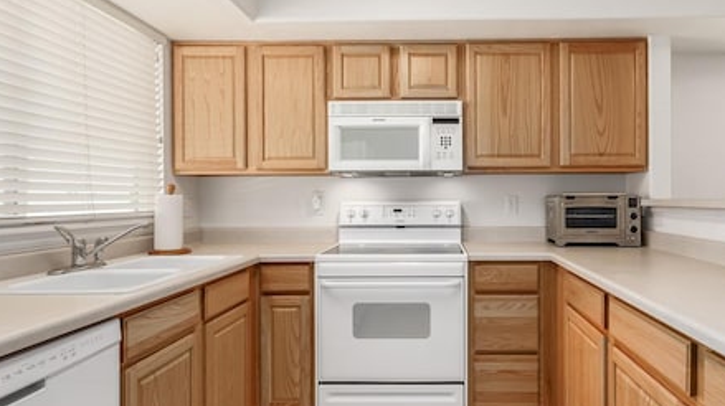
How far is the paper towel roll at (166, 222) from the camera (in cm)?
236.1
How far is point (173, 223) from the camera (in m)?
2.366
